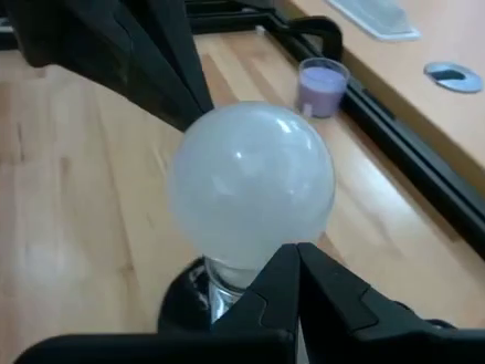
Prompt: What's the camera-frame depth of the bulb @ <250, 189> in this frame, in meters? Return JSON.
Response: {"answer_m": 0.113}

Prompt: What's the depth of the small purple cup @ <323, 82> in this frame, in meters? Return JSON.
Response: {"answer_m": 0.362}

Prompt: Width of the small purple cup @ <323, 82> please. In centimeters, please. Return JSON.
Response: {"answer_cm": 4.9}

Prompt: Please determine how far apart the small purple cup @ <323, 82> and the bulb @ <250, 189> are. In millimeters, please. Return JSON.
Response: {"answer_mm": 280}

